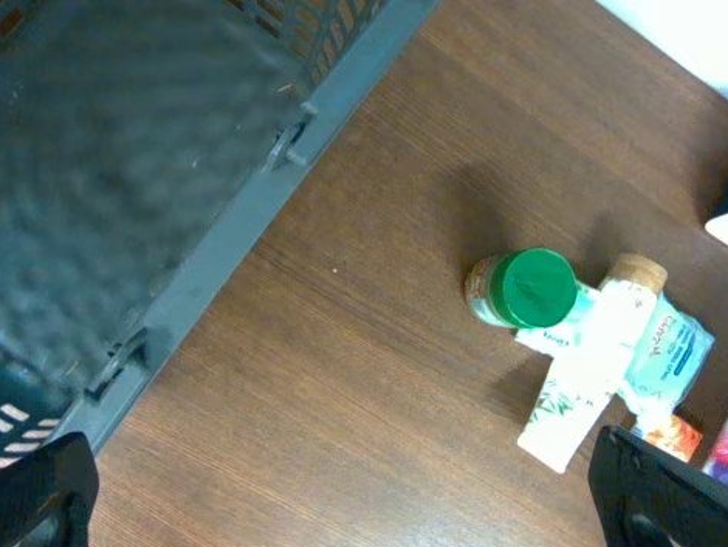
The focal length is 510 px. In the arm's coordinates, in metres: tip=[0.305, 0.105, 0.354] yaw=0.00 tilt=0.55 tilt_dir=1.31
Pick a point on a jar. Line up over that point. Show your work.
Jar: at (522, 287)
Going straight down, the gripper lands at: (281, 345)
Offset right in the picture ≈ 0.189 m
Offset up in the picture ≈ 0.051 m
Picture right, in the arm's axes = (cos(yaw), sin(yaw)) = (cos(0.00), sin(0.00)) = (1.000, 0.000)
Picture up, in the arm's axes = (-sin(yaw), cos(yaw)) = (0.000, 1.000)
Move = offset right · picture right + offset up · picture up = 0.189 · (1.000, 0.000) + 0.051 · (0.000, 1.000) = (0.189, 0.051) m
New position = tip + move = (0.305, 0.105) + (0.189, 0.051) = (0.494, 0.156) m
Distance to move = √(0.189² + 0.051²) = 0.196 m
Lined up before moving (within 0.02 m)? 0.196 ≥ 0.02, so no
